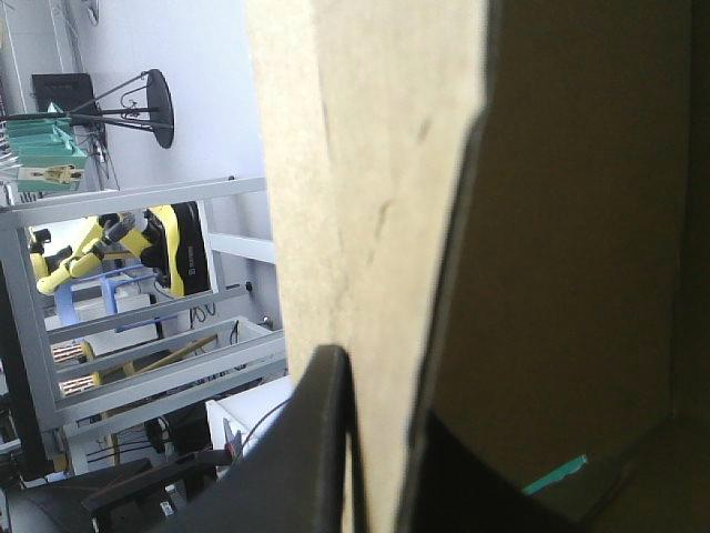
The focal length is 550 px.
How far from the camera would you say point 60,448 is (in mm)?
2072

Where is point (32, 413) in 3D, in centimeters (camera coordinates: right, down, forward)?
(-111.7, 61.4, 195.0)

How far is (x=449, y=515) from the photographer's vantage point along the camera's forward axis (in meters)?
0.06

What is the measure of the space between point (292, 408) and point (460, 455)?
2.8cm

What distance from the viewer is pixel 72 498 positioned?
5.598ft

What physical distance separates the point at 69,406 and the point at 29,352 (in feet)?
0.82

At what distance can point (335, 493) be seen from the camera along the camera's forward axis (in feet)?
0.22

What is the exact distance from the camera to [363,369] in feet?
0.32

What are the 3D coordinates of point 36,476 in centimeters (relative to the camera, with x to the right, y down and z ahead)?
(-112.8, 85.4, 198.8)

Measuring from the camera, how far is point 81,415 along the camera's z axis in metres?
2.05

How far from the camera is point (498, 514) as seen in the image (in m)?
0.06

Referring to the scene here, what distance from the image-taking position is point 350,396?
0.10 m

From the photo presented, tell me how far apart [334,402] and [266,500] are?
0.090 ft

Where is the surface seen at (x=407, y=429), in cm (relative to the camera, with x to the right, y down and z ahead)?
(0.8, 2.8, 8.1)

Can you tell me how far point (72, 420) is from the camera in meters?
2.04
